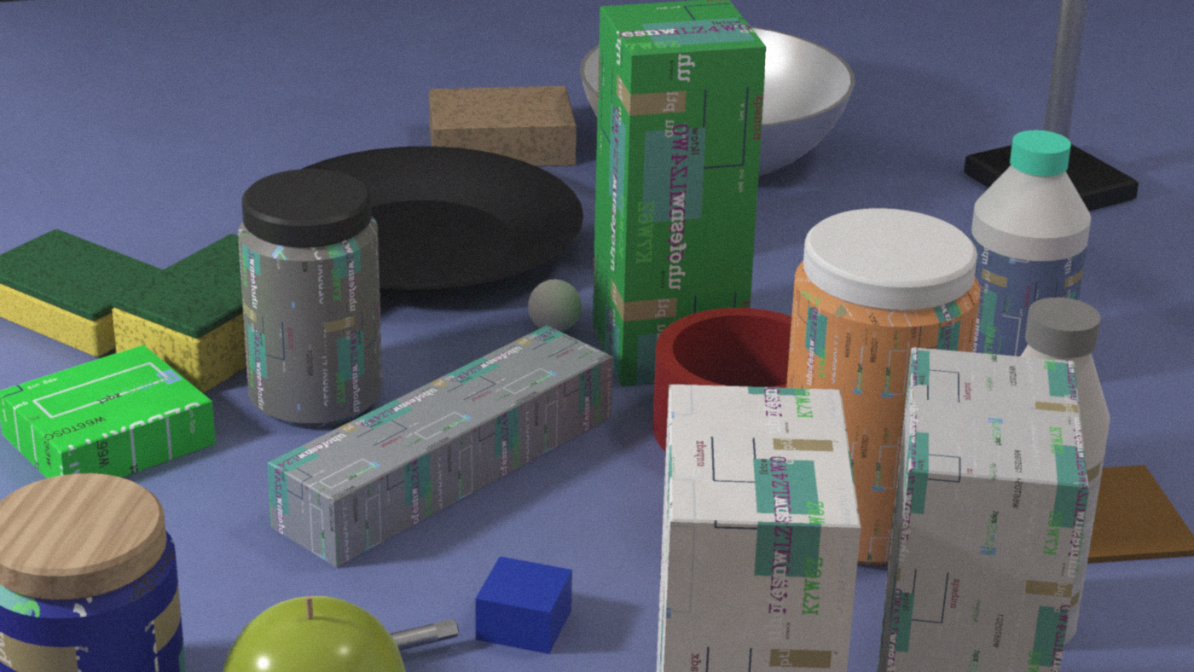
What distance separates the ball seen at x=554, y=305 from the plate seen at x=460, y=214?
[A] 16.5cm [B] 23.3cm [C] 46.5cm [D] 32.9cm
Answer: A
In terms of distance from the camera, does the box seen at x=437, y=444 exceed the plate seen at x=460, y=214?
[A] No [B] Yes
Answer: A
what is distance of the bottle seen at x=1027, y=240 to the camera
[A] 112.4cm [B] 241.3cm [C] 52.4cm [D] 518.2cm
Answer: A
